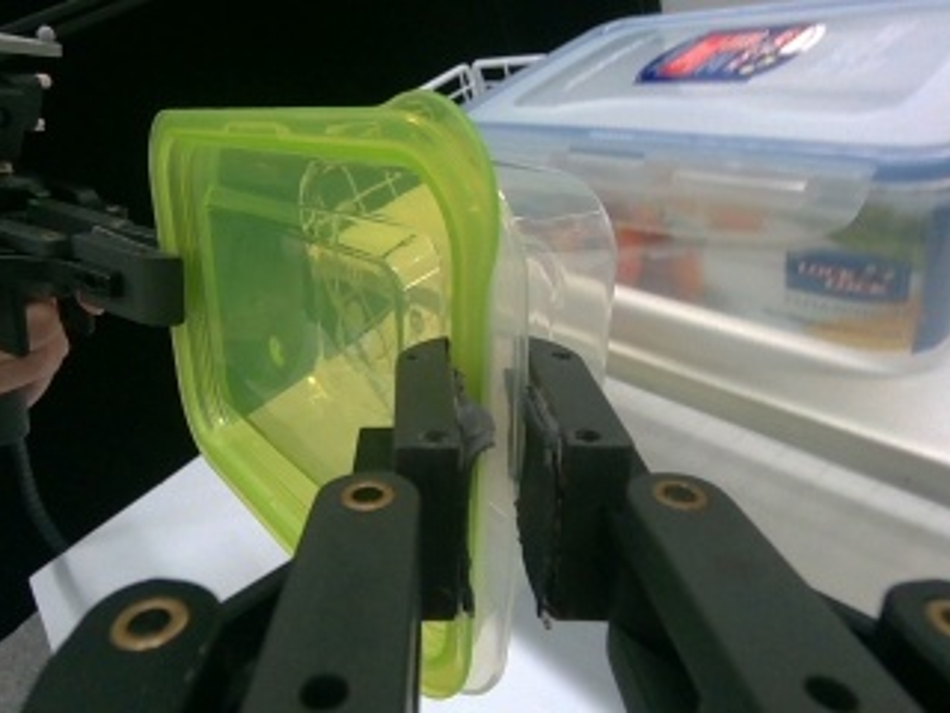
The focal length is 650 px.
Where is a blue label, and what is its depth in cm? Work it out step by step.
Position in the image: (728, 54)
Endpoints: (655, 61), (806, 48)
Apparent size = sqrt((806 - 655)^2 + (61 - 48)^2) = 152 px
Real size ≈ 5.1 cm
Distance = focal length * real size / apparent size = 650 * 5.1 / 152 = 21.8 cm
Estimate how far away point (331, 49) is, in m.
1.220
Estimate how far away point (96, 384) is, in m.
1.078
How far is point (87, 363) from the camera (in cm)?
105.7
